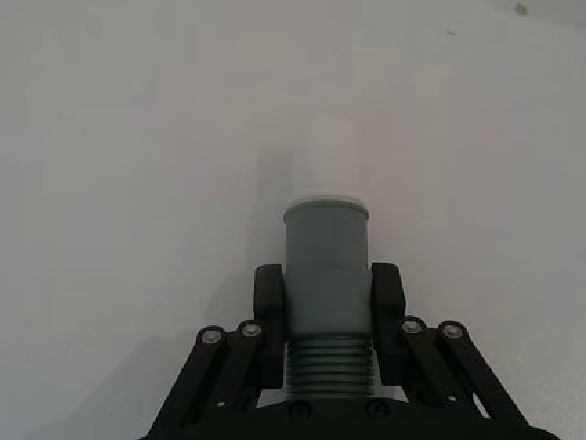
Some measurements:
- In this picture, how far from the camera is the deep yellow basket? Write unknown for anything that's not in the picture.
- unknown
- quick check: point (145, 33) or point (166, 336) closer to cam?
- point (166, 336)
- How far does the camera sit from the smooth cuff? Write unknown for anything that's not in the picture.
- 6.6 in
